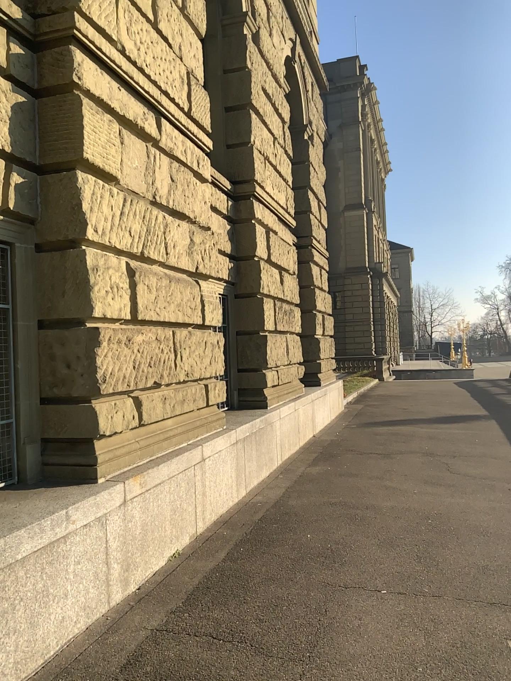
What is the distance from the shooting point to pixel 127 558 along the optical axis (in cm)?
359

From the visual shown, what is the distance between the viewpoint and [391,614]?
128 inches

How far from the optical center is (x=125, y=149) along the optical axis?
4320 mm

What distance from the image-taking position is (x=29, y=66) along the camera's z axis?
12.0 ft

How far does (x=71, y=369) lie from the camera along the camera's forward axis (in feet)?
12.1

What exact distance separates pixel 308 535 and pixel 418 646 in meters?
1.67

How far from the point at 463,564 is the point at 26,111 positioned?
4206 mm

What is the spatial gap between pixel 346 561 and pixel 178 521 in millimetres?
1248

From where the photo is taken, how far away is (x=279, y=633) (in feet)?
10.0

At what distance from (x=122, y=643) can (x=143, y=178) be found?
326cm

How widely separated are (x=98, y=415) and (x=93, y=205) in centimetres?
140

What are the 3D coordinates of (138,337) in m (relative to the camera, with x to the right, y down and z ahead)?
(-0.85, 0.03, 4.13)

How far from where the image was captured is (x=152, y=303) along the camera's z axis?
171 inches

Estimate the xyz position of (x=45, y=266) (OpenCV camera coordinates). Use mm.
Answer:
(-1354, -434, 3666)

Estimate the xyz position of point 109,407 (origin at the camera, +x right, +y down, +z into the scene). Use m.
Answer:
(-0.97, 0.49, 3.77)

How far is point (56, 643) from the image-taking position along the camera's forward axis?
9.43 ft

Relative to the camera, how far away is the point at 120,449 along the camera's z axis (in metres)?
3.88

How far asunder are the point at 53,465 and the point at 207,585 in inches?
49.7
